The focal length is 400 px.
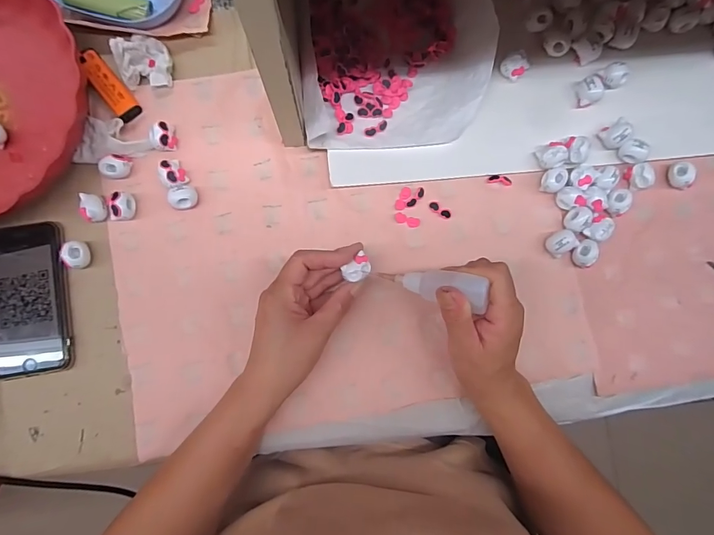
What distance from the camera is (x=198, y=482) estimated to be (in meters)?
0.31

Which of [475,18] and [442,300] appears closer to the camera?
[442,300]

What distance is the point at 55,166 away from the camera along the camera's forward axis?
35.0 cm

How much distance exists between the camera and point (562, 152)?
1.243 feet

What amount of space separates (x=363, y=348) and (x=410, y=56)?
0.29 meters

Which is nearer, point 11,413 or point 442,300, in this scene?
point 442,300

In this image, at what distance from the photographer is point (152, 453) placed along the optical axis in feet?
1.20

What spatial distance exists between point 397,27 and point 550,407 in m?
0.40

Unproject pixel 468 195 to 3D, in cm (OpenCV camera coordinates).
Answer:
(10.9, -7.1, 39.4)

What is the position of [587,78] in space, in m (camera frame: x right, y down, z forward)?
(0.222, -0.182, 0.386)

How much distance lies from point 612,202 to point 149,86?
47.0 centimetres

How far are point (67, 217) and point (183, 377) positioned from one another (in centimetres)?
19.3

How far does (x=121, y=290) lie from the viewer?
37.9 cm

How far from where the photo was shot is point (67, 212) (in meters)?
0.39

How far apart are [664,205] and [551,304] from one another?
0.523 ft

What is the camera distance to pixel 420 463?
34.5 centimetres

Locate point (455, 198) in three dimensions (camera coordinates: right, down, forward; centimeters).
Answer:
(9.7, -6.8, 39.4)

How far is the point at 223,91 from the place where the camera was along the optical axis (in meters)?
0.40

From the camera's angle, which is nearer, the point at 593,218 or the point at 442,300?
the point at 442,300

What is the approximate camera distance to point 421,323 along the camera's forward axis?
381mm

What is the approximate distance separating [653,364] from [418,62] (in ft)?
1.20
